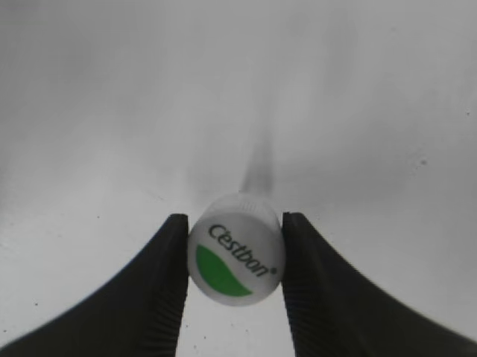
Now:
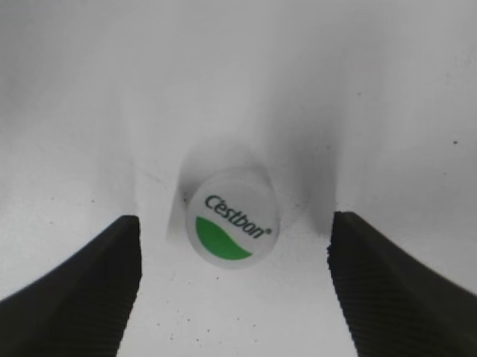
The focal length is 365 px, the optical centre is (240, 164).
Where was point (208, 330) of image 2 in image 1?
[208, 337]
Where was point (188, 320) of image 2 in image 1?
[190, 328]
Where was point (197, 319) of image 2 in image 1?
[198, 327]
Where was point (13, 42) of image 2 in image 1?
[36, 77]
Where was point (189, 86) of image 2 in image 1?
[192, 117]
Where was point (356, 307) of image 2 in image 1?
on the gripper
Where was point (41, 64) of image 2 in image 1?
[61, 97]
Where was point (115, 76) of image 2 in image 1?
[127, 108]
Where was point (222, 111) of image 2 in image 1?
[221, 138]
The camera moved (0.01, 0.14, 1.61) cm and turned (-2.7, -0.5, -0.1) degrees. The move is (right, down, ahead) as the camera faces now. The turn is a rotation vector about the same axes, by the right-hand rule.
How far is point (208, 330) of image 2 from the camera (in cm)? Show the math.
Match in image 1: (208, 337)
Lens distortion: small
Without the rotation = (208, 337) rotated by (2.7, 0.5, 0.1) degrees = (212, 316)
Parallax in y = 316 - 330 = -14 px
Pixels from centre = 316 - 164 = 152 px
Depth = (focal length * move down - pixels from centre * move ahead) / parallax = (365 * 0.14 - 152 * 1.61) / (-14) = (51.1 - 244.72) / (-14) = -193.62 / (-14) = 13.8 cm
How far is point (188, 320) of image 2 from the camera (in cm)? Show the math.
Match in image 1: (190, 328)
Lens distortion: small
Without the rotation = (190, 328) rotated by (2.7, 0.5, 0.1) degrees = (194, 307)
Parallax in y = 307 - 320 = -13 px
Pixels from centre = 307 - 164 = 143 px
Depth = (focal length * move down - pixels from centre * move ahead) / parallax = (365 * 0.14 - 143 * 1.61) / (-13) = (51.1 - 230.23) / (-13) = -179.13 / (-13) = 13.8 cm
